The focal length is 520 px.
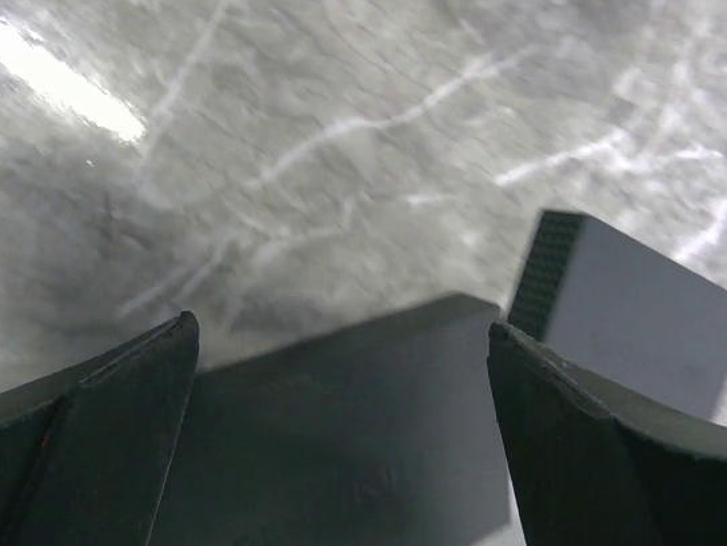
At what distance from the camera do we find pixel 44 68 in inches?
5.24

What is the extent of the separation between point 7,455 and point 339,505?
0.398 ft

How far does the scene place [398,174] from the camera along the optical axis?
0.627ft

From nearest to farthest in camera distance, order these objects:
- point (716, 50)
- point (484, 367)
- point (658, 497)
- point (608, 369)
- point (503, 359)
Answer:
point (658, 497) → point (503, 359) → point (484, 367) → point (608, 369) → point (716, 50)

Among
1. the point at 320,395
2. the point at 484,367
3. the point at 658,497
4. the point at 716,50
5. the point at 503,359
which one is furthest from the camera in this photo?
the point at 716,50

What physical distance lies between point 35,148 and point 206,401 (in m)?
0.08

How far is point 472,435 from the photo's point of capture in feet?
0.65

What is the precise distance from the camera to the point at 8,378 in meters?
0.14

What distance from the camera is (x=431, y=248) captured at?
205 mm

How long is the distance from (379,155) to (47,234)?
107mm

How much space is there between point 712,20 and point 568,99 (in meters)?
0.12

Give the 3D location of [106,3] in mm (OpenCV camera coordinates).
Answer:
(-69, -72, 137)

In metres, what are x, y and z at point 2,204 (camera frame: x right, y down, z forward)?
(-0.094, -0.018, 0.134)

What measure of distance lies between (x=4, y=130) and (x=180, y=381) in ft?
0.26

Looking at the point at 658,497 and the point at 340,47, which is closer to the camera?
the point at 658,497

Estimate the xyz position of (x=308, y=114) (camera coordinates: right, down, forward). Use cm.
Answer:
(-1.8, -5.2, 17.0)

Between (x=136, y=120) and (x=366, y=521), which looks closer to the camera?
(x=136, y=120)

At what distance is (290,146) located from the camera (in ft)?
0.56

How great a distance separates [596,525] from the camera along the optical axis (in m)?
0.08

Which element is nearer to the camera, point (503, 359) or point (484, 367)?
point (503, 359)

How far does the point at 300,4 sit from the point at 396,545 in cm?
18.7

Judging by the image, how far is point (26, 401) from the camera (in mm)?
85

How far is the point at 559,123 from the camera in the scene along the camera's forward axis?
0.23 m
